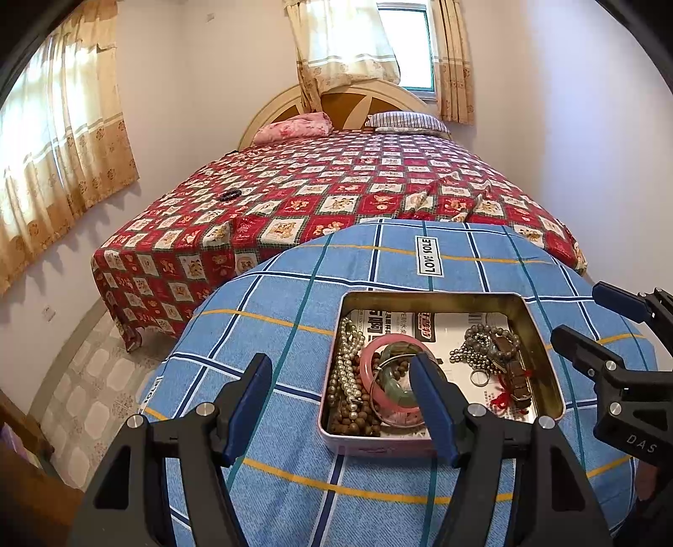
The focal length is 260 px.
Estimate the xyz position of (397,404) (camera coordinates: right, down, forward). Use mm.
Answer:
(47, 93, 191)

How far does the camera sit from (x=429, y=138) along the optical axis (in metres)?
1.444

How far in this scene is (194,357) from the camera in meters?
0.250

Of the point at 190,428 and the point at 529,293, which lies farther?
the point at 529,293

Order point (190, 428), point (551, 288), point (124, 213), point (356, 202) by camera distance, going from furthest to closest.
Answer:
point (124, 213)
point (356, 202)
point (551, 288)
point (190, 428)

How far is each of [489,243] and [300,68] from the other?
2255 millimetres

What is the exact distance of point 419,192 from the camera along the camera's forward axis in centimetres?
53.6

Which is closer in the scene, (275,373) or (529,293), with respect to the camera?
(275,373)

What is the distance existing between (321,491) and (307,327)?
175 millimetres

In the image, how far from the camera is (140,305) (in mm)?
769

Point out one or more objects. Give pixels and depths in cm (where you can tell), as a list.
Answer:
- round table (294, 295): 32.4 cm
- grey bead string (479, 341)
- pink metal tin (524, 328): 22.1 cm
- pearl necklace (346, 365)
- pink bangle (370, 375)
- green bangle (396, 395)

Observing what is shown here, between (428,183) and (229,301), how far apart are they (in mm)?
569

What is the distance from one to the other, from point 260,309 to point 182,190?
107.3 cm

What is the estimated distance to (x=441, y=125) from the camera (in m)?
1.538

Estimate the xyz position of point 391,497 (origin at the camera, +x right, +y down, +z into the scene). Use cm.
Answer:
(4.0, 15.8, 14.7)

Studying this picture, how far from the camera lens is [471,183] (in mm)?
653

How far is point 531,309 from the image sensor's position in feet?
0.868

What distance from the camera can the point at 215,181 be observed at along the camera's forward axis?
101.4cm
